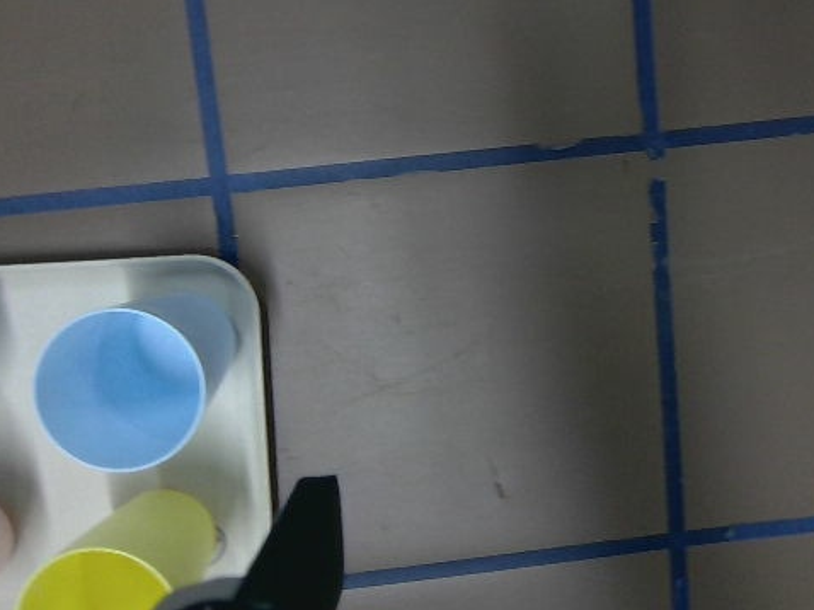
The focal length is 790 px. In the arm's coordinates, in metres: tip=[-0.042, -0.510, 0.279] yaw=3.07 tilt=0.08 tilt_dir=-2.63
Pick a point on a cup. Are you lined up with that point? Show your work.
Cup: at (126, 380)
Going straight down, the gripper lands at: (507, 273)
Gap right in the picture ≈ -0.199 m
Gap up in the picture ≈ -0.045 m
Picture right, in the arm's axes = (cos(yaw), sin(yaw)) = (cos(3.07), sin(3.07)) = (-0.997, 0.072)
Picture up, in the arm's axes = (-sin(yaw), cos(yaw)) = (-0.072, -0.997)
Move = gap right × picture right + gap up × picture up = -0.199 × (-0.997, 0.072) + (-0.045) × (-0.072, -0.997) = (0.202, 0.031) m
Target = tip + move = (-0.042, -0.510) + (0.202, 0.031) = (0.160, -0.479) m
Length of the move = √(0.202² + 0.031²) = 0.204 m
Lined up (within 0.02 m)? 0.204 ≥ 0.02, so no
